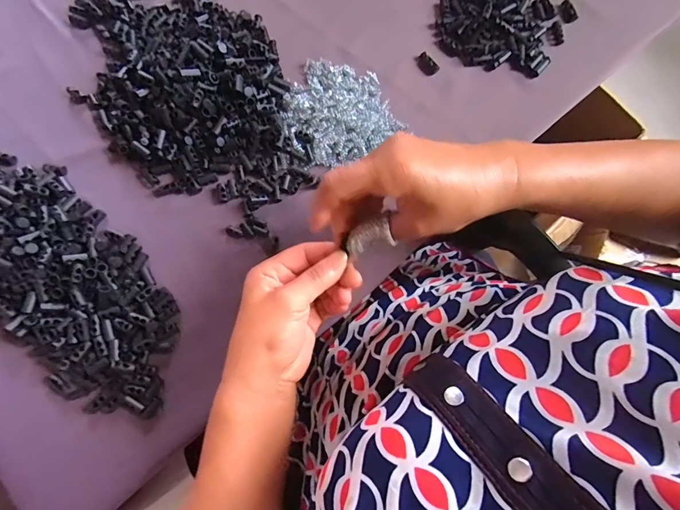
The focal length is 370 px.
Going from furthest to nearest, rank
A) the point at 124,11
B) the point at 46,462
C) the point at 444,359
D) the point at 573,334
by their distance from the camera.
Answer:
1. the point at 124,11
2. the point at 46,462
3. the point at 444,359
4. the point at 573,334

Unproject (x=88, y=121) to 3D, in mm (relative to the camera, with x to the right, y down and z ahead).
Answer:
(-253, -134, 372)

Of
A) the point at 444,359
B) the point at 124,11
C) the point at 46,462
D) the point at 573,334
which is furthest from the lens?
the point at 124,11

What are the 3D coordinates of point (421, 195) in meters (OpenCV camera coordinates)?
(0.051, -0.037, 0.231)

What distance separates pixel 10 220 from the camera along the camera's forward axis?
331 mm

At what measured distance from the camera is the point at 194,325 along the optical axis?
0.333 meters

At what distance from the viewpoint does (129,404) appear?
12.52 inches

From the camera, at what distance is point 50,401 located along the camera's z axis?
31.7cm

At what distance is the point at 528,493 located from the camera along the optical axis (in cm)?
16.7

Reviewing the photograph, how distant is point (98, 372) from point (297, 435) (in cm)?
18.1

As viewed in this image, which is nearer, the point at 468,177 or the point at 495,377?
the point at 495,377

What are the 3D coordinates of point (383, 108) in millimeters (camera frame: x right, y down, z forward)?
(44, -149, 376)

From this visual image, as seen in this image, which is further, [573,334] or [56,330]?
[56,330]

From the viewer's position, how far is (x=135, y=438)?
0.316 meters

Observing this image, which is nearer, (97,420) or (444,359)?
(444,359)

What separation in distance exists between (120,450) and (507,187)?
368mm

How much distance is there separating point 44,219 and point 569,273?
42.9 cm

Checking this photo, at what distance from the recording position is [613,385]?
18.2cm

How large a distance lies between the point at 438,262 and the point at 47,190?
39.4cm

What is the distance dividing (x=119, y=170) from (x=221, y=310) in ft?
0.574

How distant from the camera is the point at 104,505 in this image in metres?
0.302

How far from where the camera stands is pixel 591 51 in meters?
0.406

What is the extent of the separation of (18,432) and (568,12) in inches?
26.43
